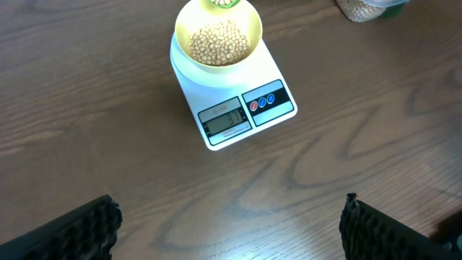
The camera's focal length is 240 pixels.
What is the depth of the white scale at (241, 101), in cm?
37.6
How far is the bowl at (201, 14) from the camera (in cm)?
33.0
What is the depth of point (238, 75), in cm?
34.2
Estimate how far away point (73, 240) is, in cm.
6.9
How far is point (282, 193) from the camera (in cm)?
34.6
